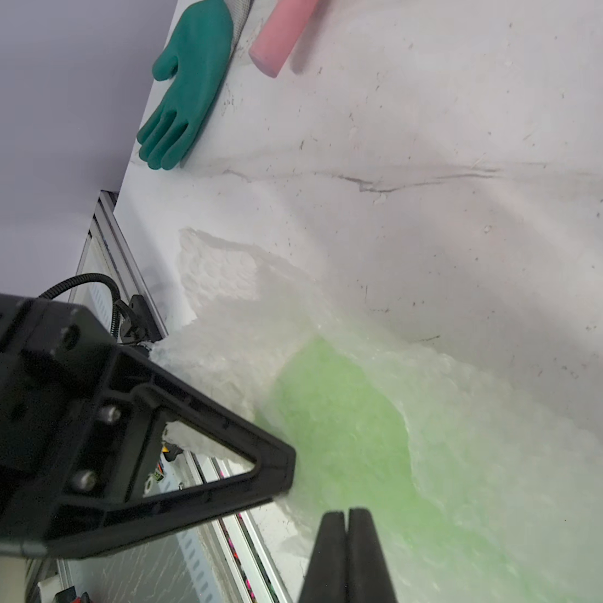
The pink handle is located 0.313 metres from the end effector's fingertips.
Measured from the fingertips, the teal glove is 0.441 metres away.
